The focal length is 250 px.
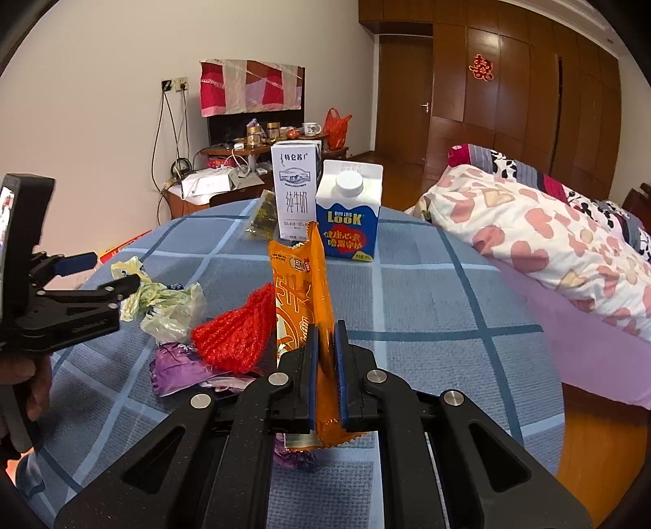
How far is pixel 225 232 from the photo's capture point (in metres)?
0.354

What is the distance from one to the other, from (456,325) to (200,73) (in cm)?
175.2

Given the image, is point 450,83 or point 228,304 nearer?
point 228,304

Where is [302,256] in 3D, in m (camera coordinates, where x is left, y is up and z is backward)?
(0.013, 0.007, -0.164)

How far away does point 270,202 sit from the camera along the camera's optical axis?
39.0cm

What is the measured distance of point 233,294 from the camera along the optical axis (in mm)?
253

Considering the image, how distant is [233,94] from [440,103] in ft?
8.134

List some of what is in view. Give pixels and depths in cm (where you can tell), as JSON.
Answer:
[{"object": "flowered quilt", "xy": [549, 228]}, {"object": "white milk carton", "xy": [295, 191], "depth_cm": 29.8}, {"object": "dark packet", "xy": [263, 218], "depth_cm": 36.0}, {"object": "purple wrapper", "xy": [183, 370], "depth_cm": 14.3}, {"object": "blue LOOK carton", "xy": [350, 216], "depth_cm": 27.6}, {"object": "orange snack wrapper", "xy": [301, 293], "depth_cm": 14.4}]

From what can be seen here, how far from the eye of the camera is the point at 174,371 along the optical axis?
0.142 metres

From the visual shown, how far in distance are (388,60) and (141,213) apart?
3.794 metres

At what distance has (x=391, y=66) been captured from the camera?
9.056 feet

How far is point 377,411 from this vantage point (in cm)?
6.6

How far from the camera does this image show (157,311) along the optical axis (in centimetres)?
19.3

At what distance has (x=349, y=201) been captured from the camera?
0.870ft

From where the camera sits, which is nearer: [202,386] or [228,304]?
[202,386]

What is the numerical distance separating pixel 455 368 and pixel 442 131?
3265 millimetres

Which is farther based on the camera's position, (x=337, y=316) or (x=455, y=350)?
(x=337, y=316)

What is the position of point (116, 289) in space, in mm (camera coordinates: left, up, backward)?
(167, -18, -154)
